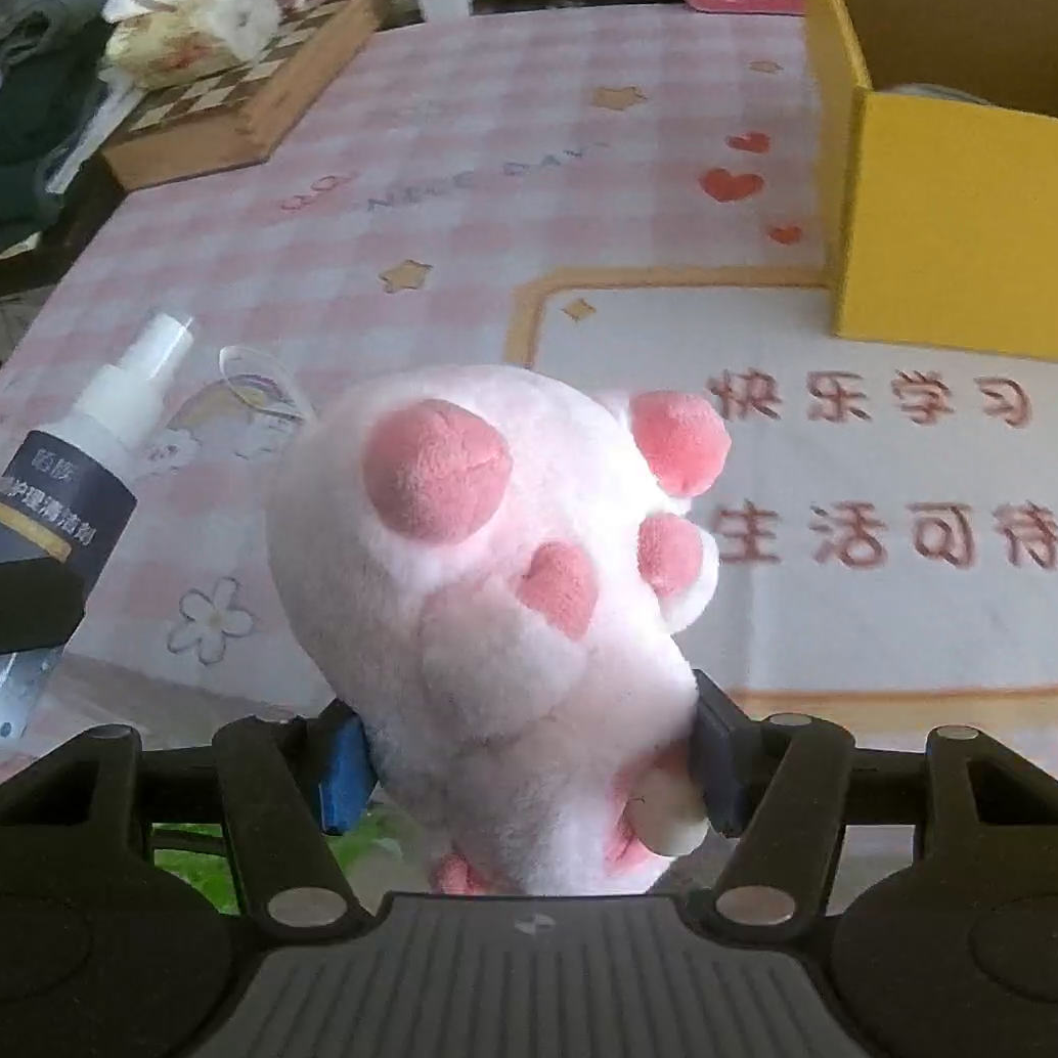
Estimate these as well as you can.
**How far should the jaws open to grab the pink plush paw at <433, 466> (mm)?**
18 millimeters.

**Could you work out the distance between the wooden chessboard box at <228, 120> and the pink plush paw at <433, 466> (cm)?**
49.1 centimeters.

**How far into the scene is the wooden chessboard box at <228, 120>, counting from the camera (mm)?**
455 millimeters.

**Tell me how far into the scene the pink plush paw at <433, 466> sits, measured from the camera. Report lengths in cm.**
9.0 centimeters.

